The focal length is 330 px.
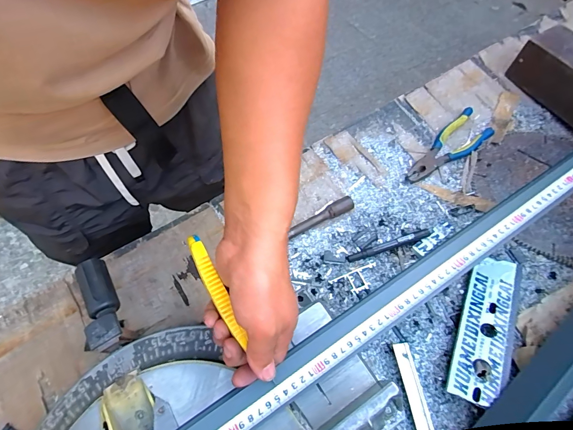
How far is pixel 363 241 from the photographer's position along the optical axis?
52.3 centimetres

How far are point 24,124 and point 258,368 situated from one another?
33.5 cm

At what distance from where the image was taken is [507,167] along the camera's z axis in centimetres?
59.1

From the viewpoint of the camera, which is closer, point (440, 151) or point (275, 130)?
point (275, 130)

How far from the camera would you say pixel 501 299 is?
0.47m

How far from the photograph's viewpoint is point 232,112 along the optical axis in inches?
11.61

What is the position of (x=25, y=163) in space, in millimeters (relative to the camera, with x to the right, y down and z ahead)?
(-348, -69, 432)

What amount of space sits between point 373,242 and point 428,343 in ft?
0.52

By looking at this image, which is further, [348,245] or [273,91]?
[348,245]

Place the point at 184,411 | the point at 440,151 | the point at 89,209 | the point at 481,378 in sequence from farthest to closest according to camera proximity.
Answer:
the point at 440,151, the point at 89,209, the point at 481,378, the point at 184,411

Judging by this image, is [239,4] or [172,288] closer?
[239,4]

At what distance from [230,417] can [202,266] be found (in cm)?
14.8

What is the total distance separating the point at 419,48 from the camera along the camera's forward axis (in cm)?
171.5

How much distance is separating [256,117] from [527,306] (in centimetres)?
48.2

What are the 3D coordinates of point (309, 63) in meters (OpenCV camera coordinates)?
(0.020, -0.134, 0.295)

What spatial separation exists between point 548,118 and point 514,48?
16.7 centimetres

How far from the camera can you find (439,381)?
43.6cm

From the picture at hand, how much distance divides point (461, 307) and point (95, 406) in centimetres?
47.4

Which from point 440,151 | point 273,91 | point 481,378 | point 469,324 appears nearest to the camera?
point 273,91

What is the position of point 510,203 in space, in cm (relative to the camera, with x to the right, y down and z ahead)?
(27.5, -1.4, 41.9)

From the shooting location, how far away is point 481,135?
61.2cm

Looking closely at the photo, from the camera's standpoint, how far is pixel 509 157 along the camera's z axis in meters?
0.60

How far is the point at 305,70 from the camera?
293 millimetres
